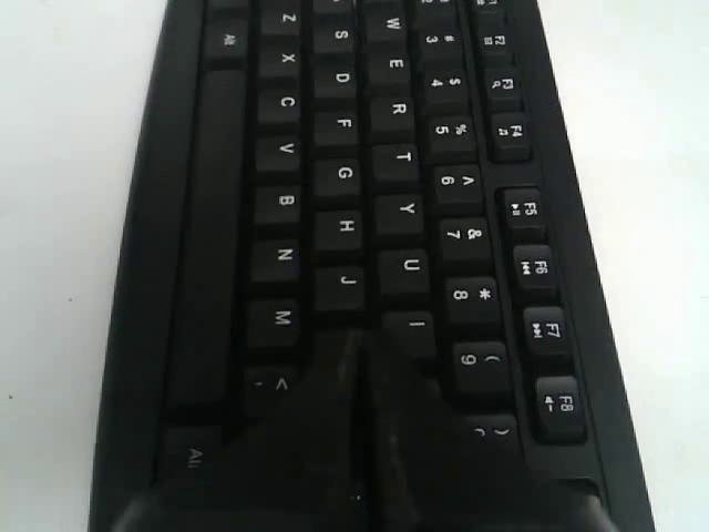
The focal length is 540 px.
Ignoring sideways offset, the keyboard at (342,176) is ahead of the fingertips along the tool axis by 7.0 cm.
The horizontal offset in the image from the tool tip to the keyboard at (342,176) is 0.4 cm to the left.
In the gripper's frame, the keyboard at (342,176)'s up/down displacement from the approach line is 3.3 cm up.
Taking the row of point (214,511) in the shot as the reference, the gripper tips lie above it.
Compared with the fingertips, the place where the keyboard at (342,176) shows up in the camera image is higher.
